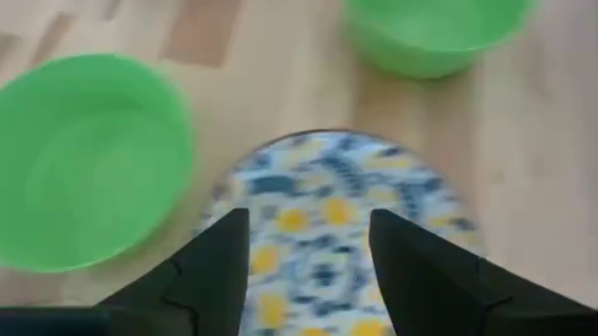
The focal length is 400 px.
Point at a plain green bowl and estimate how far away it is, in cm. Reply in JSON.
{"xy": [75, 158], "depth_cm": 24.3}
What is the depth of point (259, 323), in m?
0.194
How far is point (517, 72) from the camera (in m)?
0.266
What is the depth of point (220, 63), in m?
0.273
